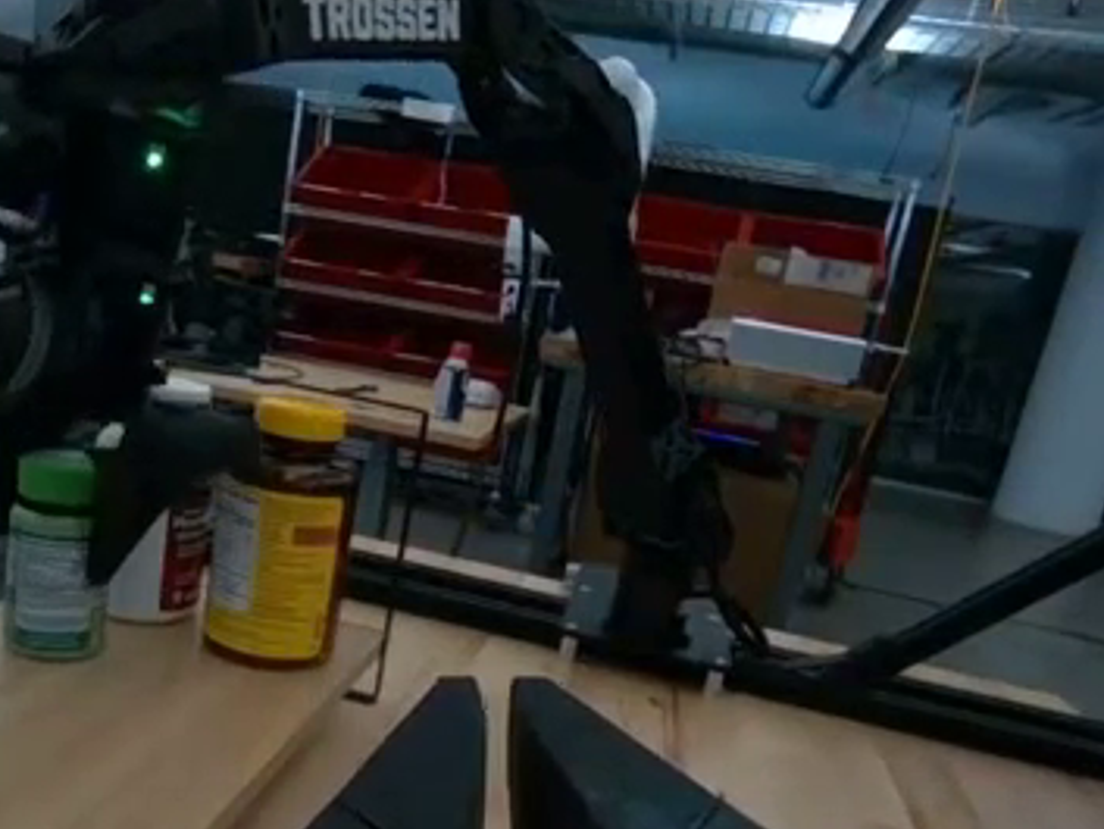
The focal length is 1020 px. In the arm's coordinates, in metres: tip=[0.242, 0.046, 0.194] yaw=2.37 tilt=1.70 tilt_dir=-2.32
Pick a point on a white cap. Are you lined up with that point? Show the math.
White cap: at (198, 392)
Going straight down, the gripper lands: below the image
Offset right in the image ≈ -0.123 m
Offset up in the image ≈ 0.418 m
Image right, in the arm's axes = (cos(yaw), sin(yaw)) = (cos(2.37), sin(2.37)) = (-0.717, 0.697)
Image up, in the arm's axes = (-sin(yaw), cos(yaw)) = (-0.697, -0.717)
Move = offset right * image right + offset up * image up = -0.123 * (-0.717, 0.697) + 0.418 * (-0.697, -0.717) = (-0.203, -0.385) m
Goal = tip + move = (0.242, 0.046) + (-0.203, -0.385) = (0.039, -0.339) m
Length of the move = sqrt((-0.203)^2 + (-0.385)^2) = 0.435 m
Lined up (within 0.02 m)? 0.435 >= 0.02, so no
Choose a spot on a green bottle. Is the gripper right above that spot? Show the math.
Green bottle: at (51, 595)
Going straight down, the gripper lands: below the image
Offset right in the image ≈ -0.167 m
Offset up in the image ≈ 0.359 m
Image right, in the arm's axes = (cos(yaw), sin(yaw)) = (cos(2.37), sin(2.37)) = (-0.717, 0.697)
Image up, in the arm's axes = (-sin(yaw), cos(yaw)) = (-0.697, -0.717)
Move = offset right * image right + offset up * image up = -0.167 * (-0.717, 0.697) + 0.359 * (-0.697, -0.717) = (-0.130, -0.374) m
Goal = tip + move = (0.242, 0.046) + (-0.130, -0.374) = (0.112, -0.328) m
Length of the move = sqrt((-0.130)^2 + (-0.374)^2) = 0.396 m
Lined up (within 0.02 m)? 0.396 >= 0.02, so no
